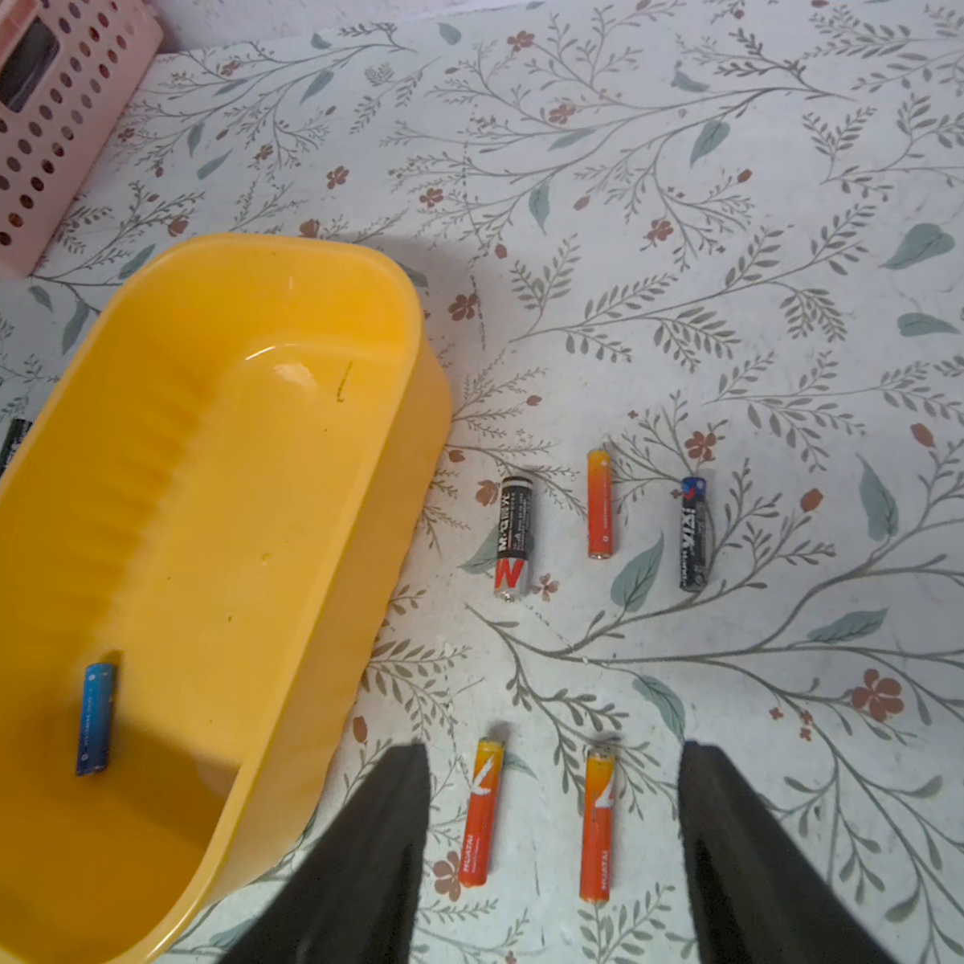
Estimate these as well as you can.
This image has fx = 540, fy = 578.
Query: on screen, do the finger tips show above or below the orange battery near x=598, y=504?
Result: The finger tips appear below the orange battery near x=598, y=504 in the frame.
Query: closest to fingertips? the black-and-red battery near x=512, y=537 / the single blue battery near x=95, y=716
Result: the black-and-red battery
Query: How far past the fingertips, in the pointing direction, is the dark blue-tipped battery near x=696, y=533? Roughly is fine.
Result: About 12cm along the axis.
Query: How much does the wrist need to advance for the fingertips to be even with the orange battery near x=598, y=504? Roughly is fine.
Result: 13cm or so.
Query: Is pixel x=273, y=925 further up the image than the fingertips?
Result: No.
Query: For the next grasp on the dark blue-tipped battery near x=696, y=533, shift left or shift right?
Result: Going by the photo, right.
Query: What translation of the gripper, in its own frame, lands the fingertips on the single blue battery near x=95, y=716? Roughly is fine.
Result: You'd move 20cm to the left, 11cm down and 10cm forward.
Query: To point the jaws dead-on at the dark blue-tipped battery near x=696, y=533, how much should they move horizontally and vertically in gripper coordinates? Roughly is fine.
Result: Go 6cm to the right and 3cm down.
